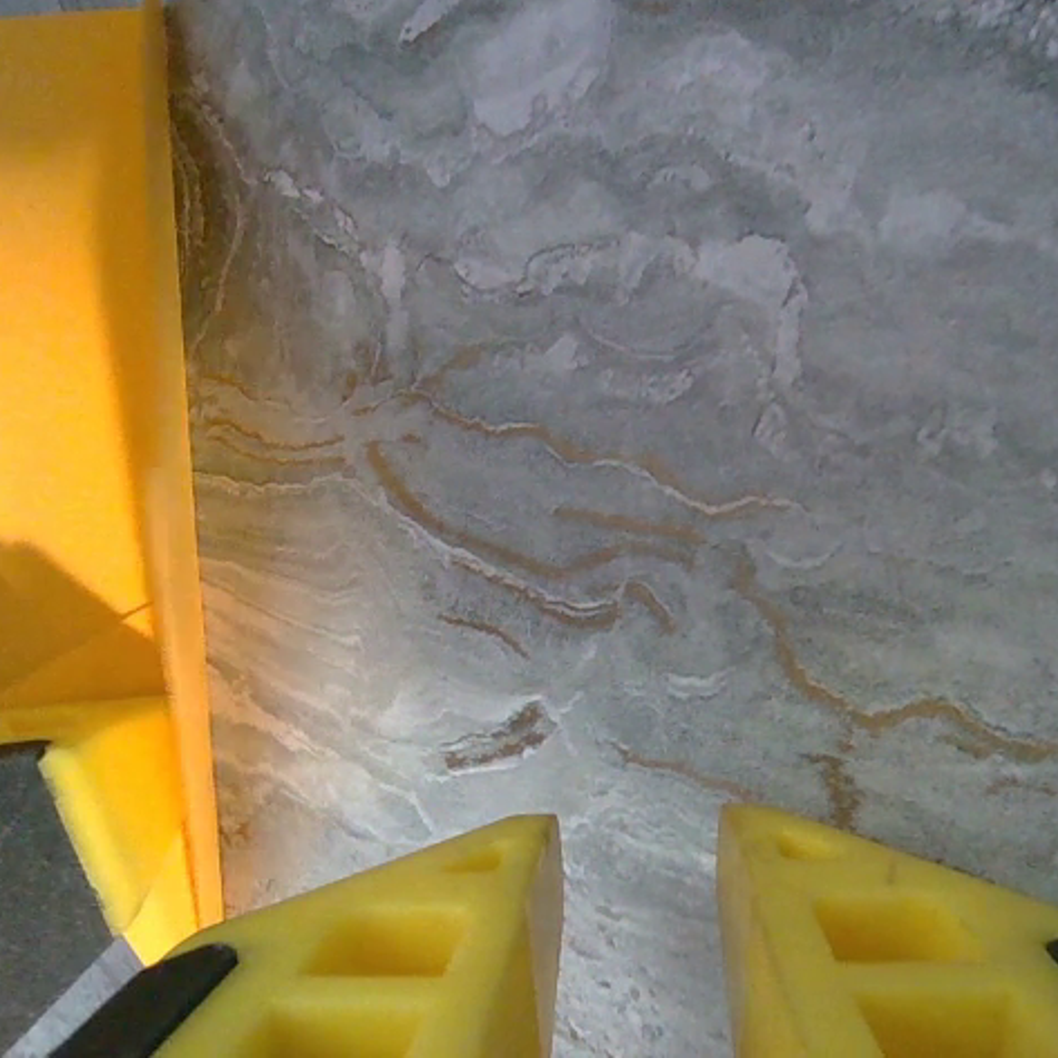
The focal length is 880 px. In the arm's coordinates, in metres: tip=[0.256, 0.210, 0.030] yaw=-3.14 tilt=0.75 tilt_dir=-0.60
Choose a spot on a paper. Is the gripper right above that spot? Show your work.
Paper: at (48, 320)
Going straight down, the gripper lands at: (717, 809)
Error right in the image ≈ -0.136 m
Error up in the image ≈ 0.072 m
Image right, in the arm's axes = (cos(yaw), sin(yaw)) = (cos(-3.14), sin(-3.14)) = (-1.000, -0.002)
Image up, in the arm's axes = (-sin(yaw), cos(yaw)) = (0.002, -1.000)
Move = error right × image right + error up × image up = -0.136 × (-1.000, -0.002) + 0.072 × (0.002, -1.000) = (0.136, -0.072) m
Target = tip + move = (0.256, 0.210) + (0.136, -0.072) = (0.392, 0.138) m
Length of the move = √(0.136² + (-0.072)²) = 0.154 m
Lined up (within 0.02 m)? 0.154 ≥ 0.02, so no
